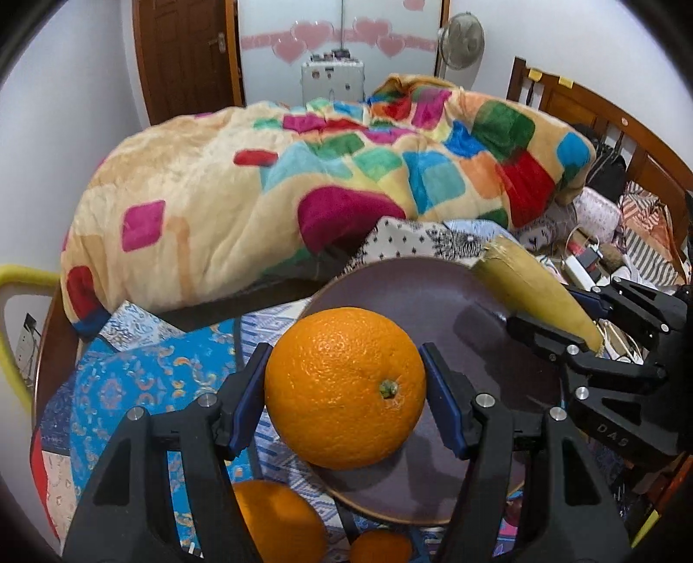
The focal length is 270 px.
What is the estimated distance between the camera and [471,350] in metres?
0.174

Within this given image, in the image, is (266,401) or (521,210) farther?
(521,210)

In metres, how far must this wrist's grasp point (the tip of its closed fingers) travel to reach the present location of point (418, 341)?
0.074

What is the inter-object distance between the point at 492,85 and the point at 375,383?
75.03 inches

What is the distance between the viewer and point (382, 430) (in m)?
0.077

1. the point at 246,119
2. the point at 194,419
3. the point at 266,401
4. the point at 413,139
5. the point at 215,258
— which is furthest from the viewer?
the point at 246,119

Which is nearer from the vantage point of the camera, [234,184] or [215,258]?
[215,258]

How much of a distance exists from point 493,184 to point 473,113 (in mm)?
248

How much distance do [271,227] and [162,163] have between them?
1.101ft

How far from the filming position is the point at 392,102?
2.678 feet

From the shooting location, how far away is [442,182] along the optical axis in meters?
0.431

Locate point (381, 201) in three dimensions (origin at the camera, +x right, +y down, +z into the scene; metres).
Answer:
(0.047, -0.108, 0.355)

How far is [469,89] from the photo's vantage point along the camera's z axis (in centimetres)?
139.0

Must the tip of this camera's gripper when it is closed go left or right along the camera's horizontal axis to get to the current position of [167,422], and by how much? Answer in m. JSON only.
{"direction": "left", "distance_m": 0.055}

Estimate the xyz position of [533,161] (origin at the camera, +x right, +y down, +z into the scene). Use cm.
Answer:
(38.8, -24.6, 41.6)

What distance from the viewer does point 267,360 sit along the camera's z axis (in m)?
0.096

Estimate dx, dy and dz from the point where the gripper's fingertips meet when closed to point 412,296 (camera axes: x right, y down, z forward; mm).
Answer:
(51, -22, 73)

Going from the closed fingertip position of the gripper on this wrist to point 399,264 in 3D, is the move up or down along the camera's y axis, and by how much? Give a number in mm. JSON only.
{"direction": "up", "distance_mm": 47}

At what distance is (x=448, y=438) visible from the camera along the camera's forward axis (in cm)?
6.8

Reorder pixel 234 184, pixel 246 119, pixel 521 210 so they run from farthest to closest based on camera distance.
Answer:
pixel 246 119 > pixel 521 210 > pixel 234 184

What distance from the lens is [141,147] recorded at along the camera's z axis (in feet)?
1.304

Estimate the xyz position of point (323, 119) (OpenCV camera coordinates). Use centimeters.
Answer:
(-7.2, -48.7, 70.7)

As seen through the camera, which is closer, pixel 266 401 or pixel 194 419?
pixel 194 419

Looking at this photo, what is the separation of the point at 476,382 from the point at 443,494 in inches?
3.20

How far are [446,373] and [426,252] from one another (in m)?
0.230

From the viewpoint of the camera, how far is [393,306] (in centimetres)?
19.9

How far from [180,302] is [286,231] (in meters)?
0.184
